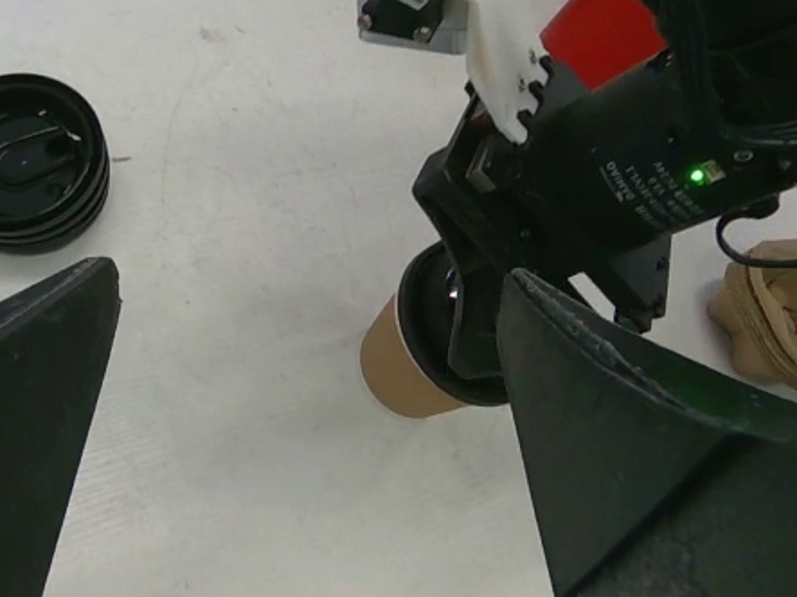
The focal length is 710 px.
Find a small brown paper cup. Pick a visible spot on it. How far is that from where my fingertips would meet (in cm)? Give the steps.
Where the fingertips would meet: pixel (305, 280), depth ≈ 14.9 cm
Small brown paper cup: pixel (403, 365), depth ≈ 36.5 cm
Forward = object depth − fingertip depth = 36.5 − 14.9 = 21.6 cm
Right of the fingertips ≈ 4.3 cm
Down from the fingertips ≈ 6.9 cm
Total distance = √(forward² + right² + down²) = √(21.6² + 4.3² + 6.9²) = 23.1 cm
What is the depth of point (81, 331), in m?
0.129
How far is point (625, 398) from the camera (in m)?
0.085
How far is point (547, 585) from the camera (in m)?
0.405
